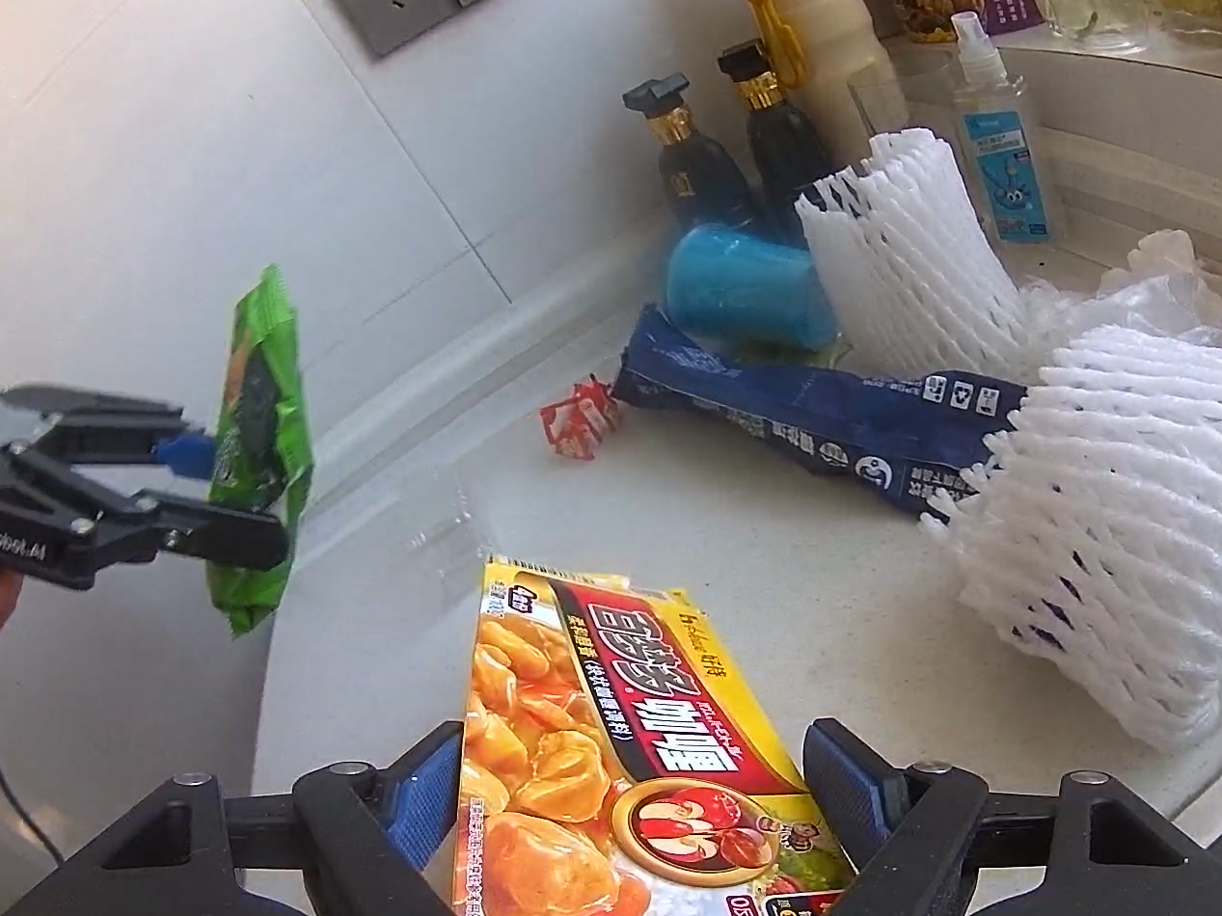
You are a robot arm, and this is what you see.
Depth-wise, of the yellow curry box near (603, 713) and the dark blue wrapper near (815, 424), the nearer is the yellow curry box.
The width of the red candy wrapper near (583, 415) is 1.8 in.
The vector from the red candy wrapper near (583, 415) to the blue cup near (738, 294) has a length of 4.2 in.
